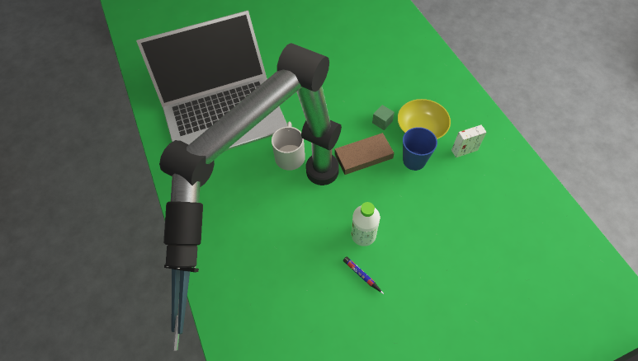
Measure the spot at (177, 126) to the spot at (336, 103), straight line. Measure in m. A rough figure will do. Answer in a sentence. The spot at (177, 126) and the spot at (336, 103) sit about 0.5 m from each other.
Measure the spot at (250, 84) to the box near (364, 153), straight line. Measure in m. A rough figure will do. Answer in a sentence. The spot at (250, 84) and the box near (364, 153) sit about 0.4 m from each other.
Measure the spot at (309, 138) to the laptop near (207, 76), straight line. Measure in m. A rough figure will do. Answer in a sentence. The spot at (309, 138) and the laptop near (207, 76) sit about 0.5 m from each other.
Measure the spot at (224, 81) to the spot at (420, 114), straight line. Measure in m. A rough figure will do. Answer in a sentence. The spot at (224, 81) and the spot at (420, 114) sit about 0.6 m from each other.
